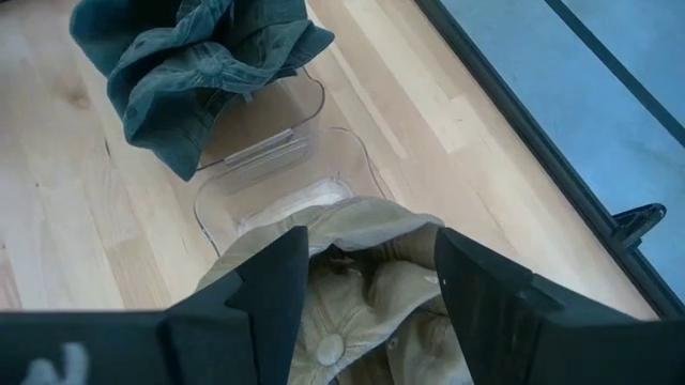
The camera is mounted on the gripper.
Question: how far forward must the claw go to be level with the tan crown seen at (364,272)
(in cm) Round it. Tell me briefly.
Answer: 10 centimeters.

Question: Gripper pointing at the tan crown seen at (364,272) with under 5 centimeters of offset from its axis? (Y/N)
Answer: N

